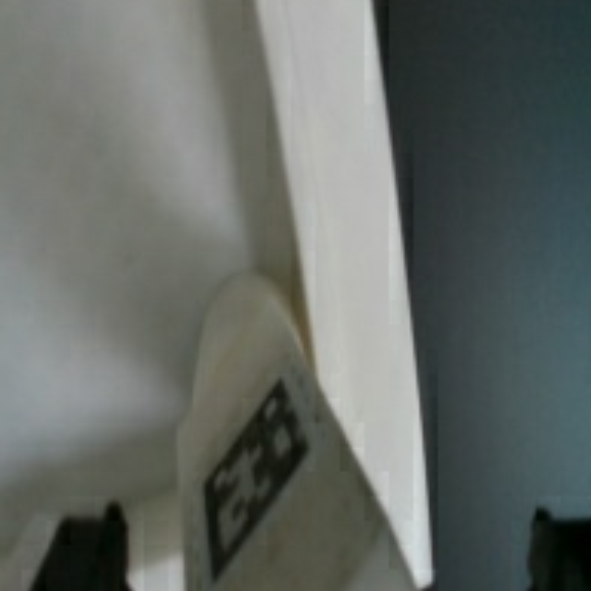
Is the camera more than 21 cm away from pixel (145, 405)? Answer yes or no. no
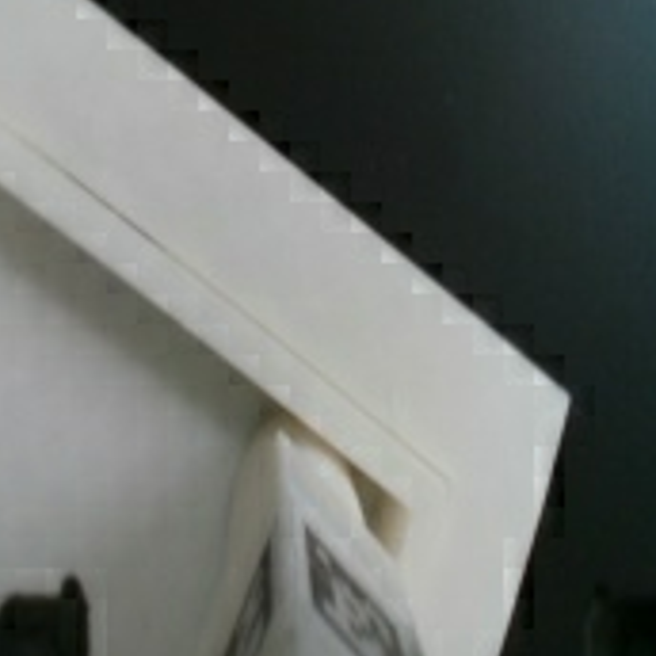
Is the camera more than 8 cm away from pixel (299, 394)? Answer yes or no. yes
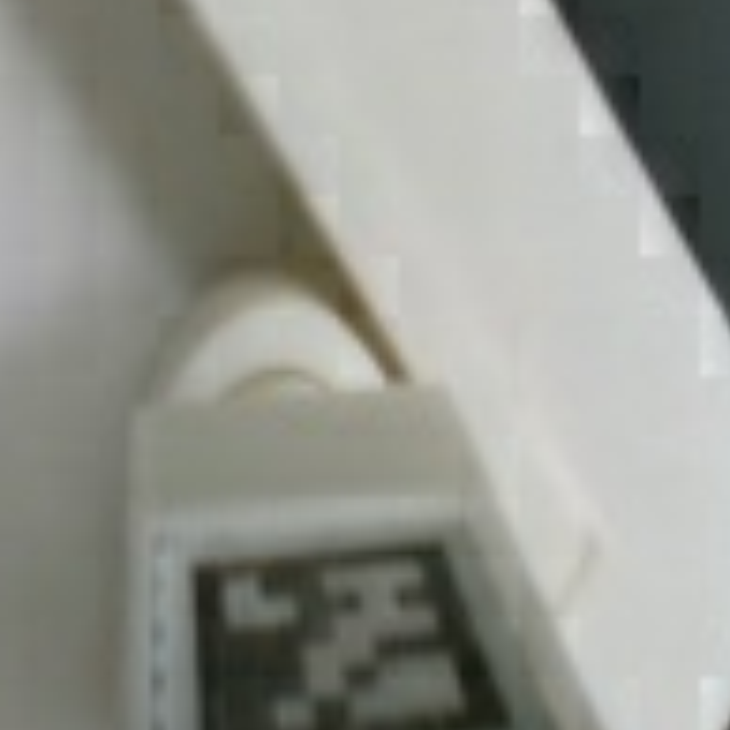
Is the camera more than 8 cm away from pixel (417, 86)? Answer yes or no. yes
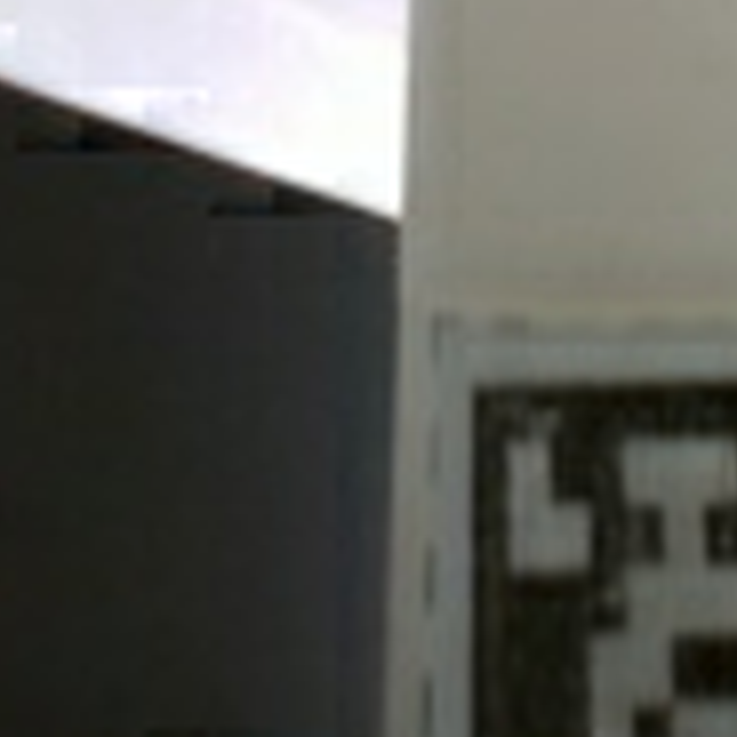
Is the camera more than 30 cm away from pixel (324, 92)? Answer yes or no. no
